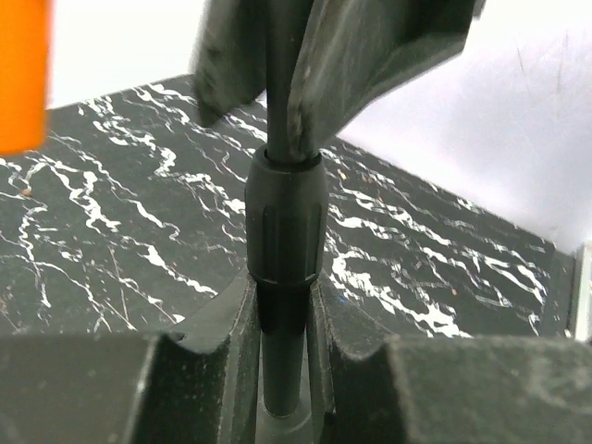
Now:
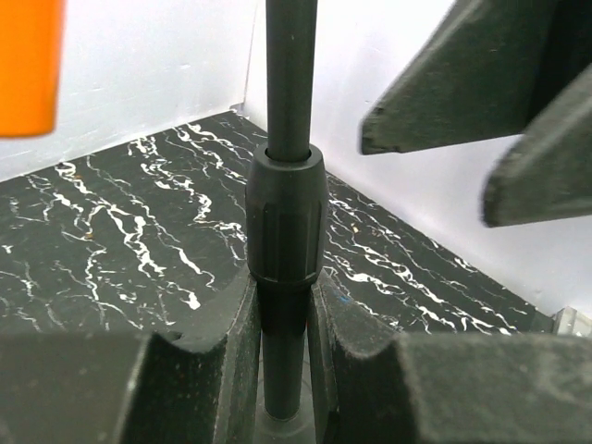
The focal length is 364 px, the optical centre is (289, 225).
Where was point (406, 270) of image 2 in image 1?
[404, 213]
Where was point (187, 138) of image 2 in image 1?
[148, 97]
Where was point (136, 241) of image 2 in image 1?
[84, 197]
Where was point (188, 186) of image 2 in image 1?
[148, 141]
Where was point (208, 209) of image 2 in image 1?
[172, 163]
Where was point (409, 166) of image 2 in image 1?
[397, 103]
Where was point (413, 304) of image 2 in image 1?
[416, 247]
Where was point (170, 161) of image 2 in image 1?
[128, 118]
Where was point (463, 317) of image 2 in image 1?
[475, 257]
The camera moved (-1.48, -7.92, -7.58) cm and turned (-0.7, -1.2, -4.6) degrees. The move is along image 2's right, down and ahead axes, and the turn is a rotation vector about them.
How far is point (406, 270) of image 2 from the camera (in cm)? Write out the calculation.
In image 1: (404, 213)
Lens distortion: small
Corrected for the turn = (404, 213) rotated by (0.7, 1.2, 4.6) degrees = (413, 218)
Disparity in y = 218 - 270 = -52 px
Pixels from centre = 218 - 225 = -7 px
Depth = (focal length * move down - pixels from centre * move ahead) / disparity = (364 * (-7.92) - (-7) * (-7.58)) / (-52) = (-2882.88 - 53.06) / (-52) = -2935.94 / (-52) = 56.5 cm
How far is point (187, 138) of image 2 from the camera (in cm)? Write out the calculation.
In image 1: (148, 97)
Lens distortion: small
Corrected for the turn = (148, 97) rotated by (0.7, 1.2, 4.6) degrees = (167, 82)
Disparity in y = 82 - 138 = -56 px
Pixels from centre = 82 - 225 = -143 px
Depth = (focal length * move down - pixels from centre * move ahead) / disparity = (364 * (-7.92) - (-143) * (-7.58)) / (-56) = (-2882.88 - 1083.94) / (-56) = -3966.82 / (-56) = 70.8 cm
